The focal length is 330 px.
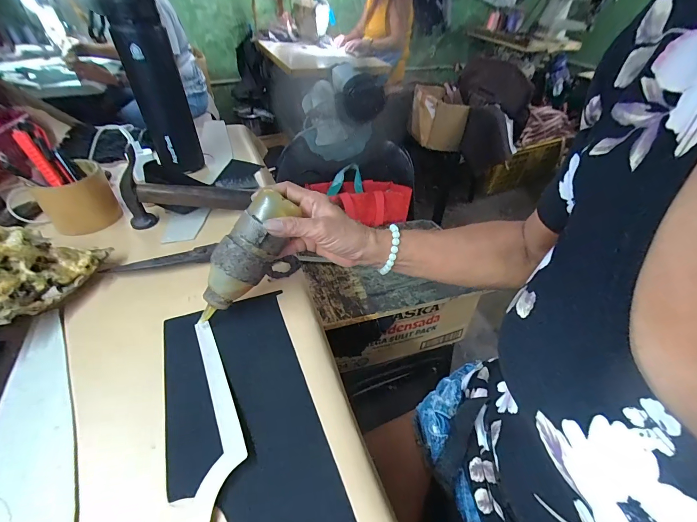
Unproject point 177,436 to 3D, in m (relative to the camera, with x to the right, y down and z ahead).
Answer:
(-0.138, 0.142, 0.263)

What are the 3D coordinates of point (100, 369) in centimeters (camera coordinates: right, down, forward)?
(-22.7, 10.0, 30.0)

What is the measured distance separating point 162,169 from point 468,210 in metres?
2.08

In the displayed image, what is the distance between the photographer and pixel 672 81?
14.7cm

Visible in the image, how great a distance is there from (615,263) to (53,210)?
22.74 inches

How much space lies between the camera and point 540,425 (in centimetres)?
18.0

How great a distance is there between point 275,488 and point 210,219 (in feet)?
1.15

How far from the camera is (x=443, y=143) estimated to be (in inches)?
67.78

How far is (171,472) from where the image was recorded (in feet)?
0.80

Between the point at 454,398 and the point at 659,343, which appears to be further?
the point at 454,398

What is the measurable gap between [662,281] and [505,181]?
2.23 metres

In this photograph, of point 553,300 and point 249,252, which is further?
point 249,252

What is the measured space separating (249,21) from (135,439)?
2505mm

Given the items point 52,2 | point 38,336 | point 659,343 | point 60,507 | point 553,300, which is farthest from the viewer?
point 52,2

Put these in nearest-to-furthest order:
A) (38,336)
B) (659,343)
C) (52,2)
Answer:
(659,343) → (38,336) → (52,2)

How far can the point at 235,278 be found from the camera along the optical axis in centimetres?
30.8

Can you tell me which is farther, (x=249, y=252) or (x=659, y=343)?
(x=249, y=252)

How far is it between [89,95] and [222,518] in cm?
165.6

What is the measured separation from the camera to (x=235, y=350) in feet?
1.02

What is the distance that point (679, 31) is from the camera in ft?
0.47

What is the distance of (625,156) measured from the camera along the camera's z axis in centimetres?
16.0

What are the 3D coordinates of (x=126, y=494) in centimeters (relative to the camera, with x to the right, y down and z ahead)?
(-15.6, 16.4, 22.9)

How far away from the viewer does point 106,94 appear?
51.20 inches
